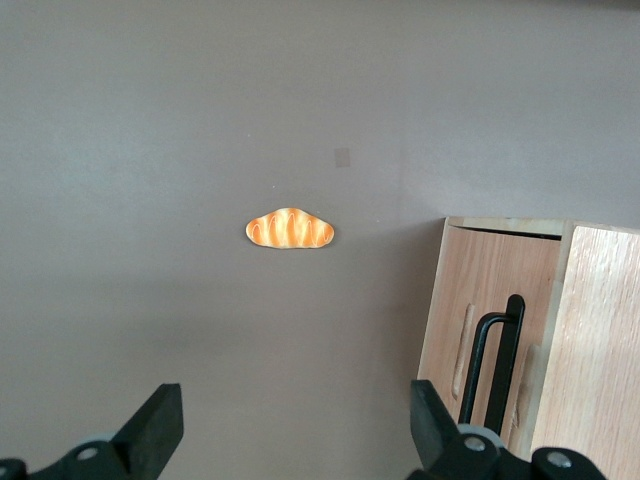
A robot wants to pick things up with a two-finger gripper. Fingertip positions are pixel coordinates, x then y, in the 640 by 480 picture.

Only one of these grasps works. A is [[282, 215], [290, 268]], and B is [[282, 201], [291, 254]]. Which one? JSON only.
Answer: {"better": "B", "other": "finger_hits_object"}

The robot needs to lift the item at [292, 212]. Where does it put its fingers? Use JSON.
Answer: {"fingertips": [[290, 201], [290, 252]]}

